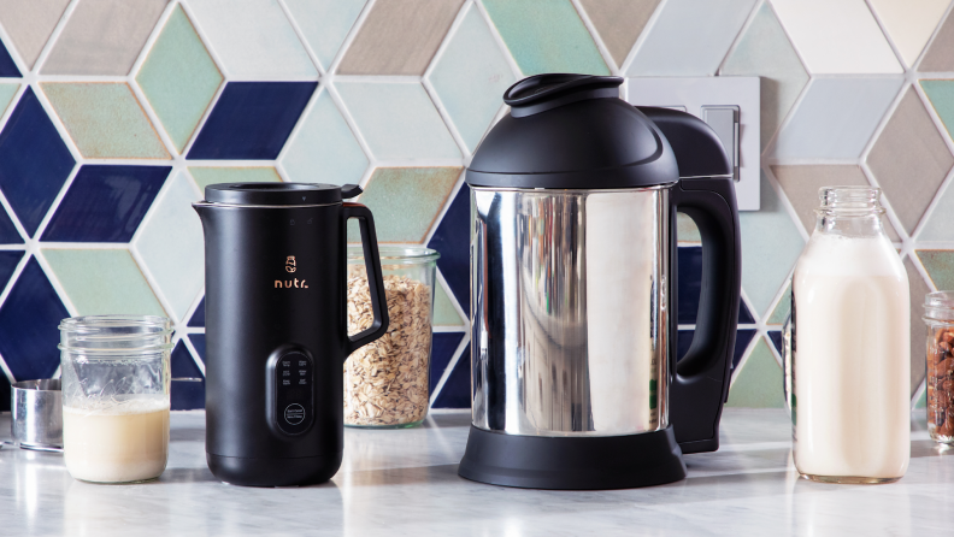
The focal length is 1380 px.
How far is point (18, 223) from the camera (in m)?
1.276
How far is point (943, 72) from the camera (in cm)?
126.6
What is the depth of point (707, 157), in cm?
108.6
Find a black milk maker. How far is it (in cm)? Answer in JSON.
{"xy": [596, 288], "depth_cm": 99.5}
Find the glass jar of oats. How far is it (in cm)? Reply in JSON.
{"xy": [395, 352], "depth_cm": 119.6}
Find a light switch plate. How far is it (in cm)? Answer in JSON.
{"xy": [719, 116], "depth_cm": 126.3}
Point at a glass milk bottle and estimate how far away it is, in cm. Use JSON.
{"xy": [851, 346], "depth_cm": 100.7}
